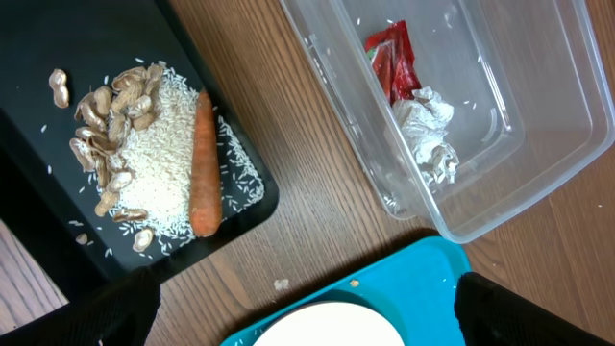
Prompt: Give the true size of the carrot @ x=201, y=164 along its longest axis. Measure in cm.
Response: roughly 12.8 cm

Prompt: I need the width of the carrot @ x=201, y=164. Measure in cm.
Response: roughly 2.3 cm

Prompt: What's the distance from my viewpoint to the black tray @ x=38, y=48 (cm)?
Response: roughly 25.2 cm

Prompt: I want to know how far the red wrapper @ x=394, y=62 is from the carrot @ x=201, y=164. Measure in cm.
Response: roughly 19.7 cm

